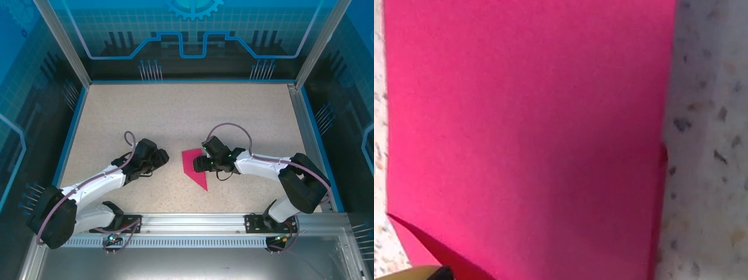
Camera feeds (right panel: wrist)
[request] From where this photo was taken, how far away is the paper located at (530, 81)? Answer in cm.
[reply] 12.5 centimeters.
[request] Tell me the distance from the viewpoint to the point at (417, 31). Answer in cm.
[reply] 14.2 centimeters.
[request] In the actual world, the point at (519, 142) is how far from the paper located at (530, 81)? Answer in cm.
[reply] 1.6 centimeters.
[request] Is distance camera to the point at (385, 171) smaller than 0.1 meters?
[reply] No.
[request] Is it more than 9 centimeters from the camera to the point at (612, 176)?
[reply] Yes.
